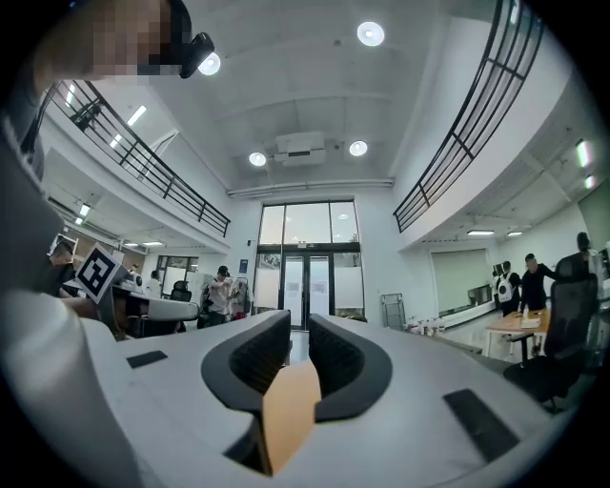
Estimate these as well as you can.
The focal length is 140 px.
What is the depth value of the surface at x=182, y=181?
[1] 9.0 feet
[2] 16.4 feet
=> 1
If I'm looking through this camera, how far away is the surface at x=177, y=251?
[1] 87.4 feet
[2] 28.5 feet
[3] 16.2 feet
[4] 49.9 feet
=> 3
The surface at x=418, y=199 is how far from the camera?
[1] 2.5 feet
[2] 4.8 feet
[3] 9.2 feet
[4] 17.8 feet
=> 3
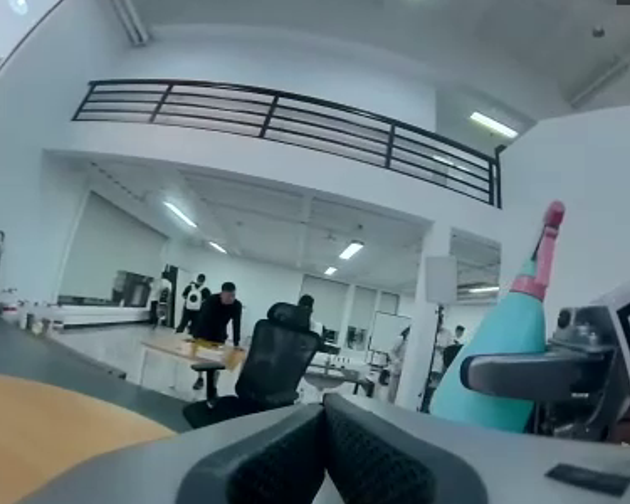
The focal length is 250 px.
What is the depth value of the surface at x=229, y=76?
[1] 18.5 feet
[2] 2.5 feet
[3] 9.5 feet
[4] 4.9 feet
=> 3
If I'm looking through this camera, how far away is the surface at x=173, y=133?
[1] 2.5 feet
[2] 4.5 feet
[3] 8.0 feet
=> 3
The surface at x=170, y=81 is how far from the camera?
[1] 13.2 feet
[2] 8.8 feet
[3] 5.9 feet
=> 2
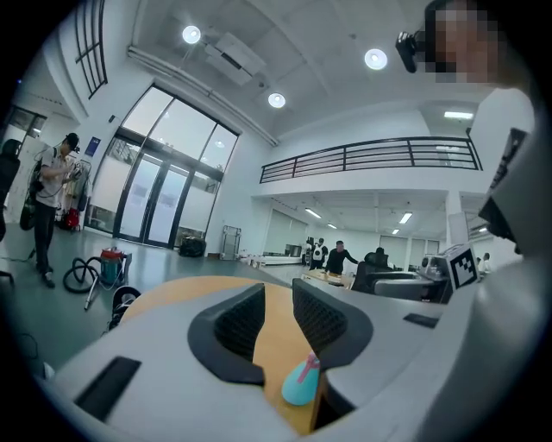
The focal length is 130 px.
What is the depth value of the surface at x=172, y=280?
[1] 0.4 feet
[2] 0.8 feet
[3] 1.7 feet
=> 3
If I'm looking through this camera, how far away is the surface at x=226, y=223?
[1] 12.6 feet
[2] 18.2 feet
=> 1
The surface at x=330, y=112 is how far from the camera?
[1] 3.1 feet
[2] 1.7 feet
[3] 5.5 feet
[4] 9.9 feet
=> 4
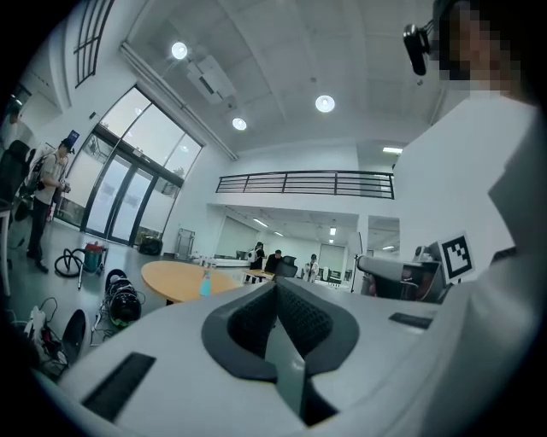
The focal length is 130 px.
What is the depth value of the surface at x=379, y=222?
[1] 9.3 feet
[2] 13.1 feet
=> 1
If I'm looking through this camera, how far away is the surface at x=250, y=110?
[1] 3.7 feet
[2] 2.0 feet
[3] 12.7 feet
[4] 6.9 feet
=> 3
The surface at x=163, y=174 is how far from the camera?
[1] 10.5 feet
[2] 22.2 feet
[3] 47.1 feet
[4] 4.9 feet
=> 1
